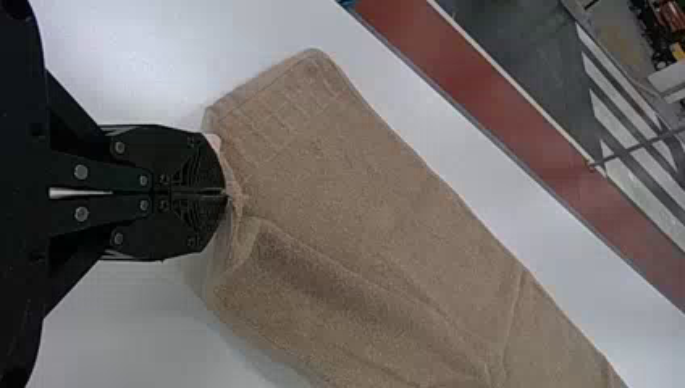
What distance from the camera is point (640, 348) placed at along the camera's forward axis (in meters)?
0.587

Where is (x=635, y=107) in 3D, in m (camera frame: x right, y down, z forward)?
(4.340, -1.260, 5.129)

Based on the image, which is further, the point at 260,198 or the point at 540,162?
the point at 540,162

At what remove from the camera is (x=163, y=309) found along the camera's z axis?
9.37 inches

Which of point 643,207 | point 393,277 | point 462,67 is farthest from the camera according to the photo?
point 643,207

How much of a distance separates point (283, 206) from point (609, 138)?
4680mm

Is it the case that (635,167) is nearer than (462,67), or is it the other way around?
(462,67)

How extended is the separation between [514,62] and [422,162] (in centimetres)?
328.3

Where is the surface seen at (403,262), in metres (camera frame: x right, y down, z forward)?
(0.063, 0.074, 0.367)

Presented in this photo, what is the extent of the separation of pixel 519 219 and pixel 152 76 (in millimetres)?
516

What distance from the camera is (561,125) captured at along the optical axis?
3.173 meters

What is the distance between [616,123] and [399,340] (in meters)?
5.177

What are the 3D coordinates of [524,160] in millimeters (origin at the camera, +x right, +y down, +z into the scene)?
(1291, -225, 2476)

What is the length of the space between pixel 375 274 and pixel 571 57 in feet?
16.904

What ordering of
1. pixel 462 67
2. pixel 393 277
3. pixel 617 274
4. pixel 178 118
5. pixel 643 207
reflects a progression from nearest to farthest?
1. pixel 178 118
2. pixel 393 277
3. pixel 617 274
4. pixel 462 67
5. pixel 643 207

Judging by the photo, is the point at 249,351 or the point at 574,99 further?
the point at 574,99

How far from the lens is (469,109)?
2.335 meters

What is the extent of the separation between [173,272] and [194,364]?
65mm

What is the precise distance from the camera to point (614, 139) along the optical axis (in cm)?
392.6

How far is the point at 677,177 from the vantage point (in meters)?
4.924

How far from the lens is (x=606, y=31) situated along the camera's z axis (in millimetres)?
6101

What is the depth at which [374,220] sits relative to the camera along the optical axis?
373 mm

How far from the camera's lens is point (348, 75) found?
0.447 metres
